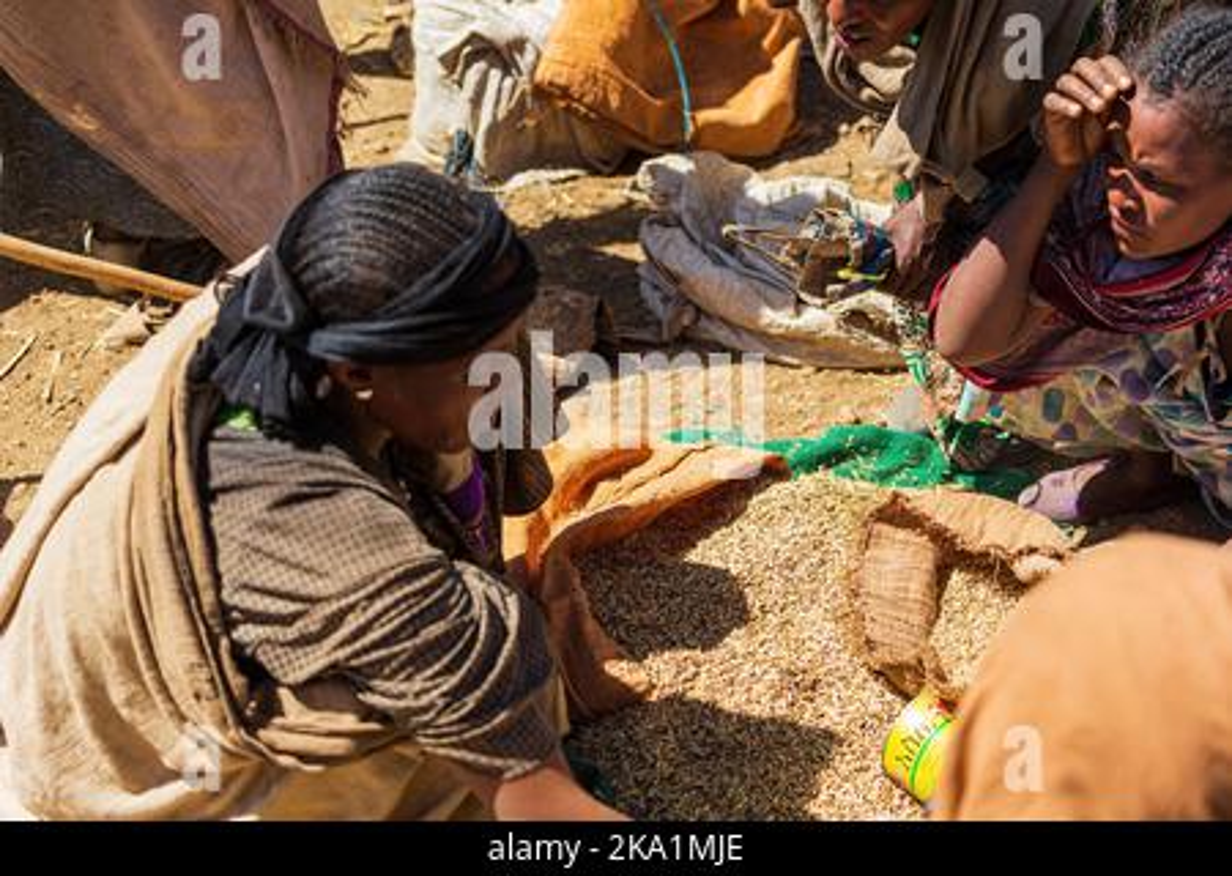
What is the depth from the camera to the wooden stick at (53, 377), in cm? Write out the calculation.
Opposite edges: (59, 349), (45, 406)
Physical size across the view ≈ 16.6 cm
Apparent size = √((59 − 45)² + (406 − 349)²) = 59 px
Focal length ≈ 1500 px
Depth = focal length × physical size ÷ apparent size = 1500 × 16.6 ÷ 59 = 422.0 cm
